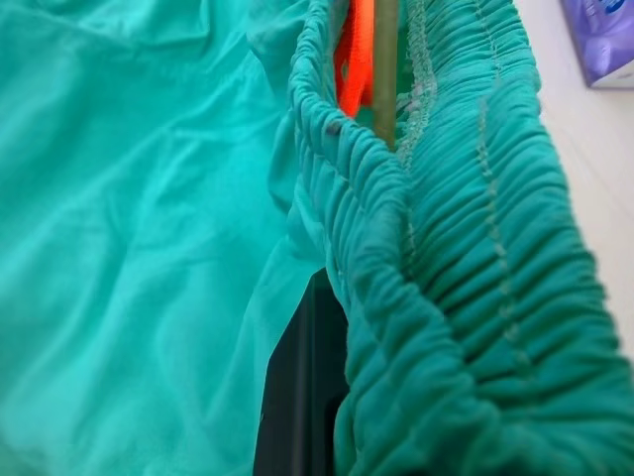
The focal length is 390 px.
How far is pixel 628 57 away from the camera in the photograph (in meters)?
0.336

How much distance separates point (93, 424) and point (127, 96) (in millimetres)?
137

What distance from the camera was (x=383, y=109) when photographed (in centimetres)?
8.6

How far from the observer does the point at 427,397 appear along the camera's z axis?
53 millimetres

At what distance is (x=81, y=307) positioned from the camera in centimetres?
13.5

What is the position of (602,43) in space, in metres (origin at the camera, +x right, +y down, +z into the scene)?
(0.265, -0.181, 0.349)

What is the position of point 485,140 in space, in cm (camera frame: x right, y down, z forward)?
(3.1, -1.8, 6.8)

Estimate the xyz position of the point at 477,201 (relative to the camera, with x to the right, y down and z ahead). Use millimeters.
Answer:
(27, -6, 63)

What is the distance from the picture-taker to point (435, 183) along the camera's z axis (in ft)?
0.222

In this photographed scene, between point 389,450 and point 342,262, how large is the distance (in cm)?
2.9

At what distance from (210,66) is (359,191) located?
15.6 centimetres

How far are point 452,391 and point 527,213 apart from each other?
0.100 ft

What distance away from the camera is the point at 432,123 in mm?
81

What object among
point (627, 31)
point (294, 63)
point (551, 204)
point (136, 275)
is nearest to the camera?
point (551, 204)

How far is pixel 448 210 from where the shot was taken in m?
0.064

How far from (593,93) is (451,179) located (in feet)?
1.350

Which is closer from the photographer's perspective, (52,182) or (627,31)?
(52,182)

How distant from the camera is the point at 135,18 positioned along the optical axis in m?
0.182

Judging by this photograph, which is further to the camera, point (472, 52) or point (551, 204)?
point (472, 52)

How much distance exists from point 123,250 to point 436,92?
0.120 meters

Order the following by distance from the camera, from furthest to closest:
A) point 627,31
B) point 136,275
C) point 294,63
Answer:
point 627,31 → point 136,275 → point 294,63

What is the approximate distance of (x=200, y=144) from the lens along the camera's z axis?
0.566ft

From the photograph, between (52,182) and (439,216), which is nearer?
(439,216)
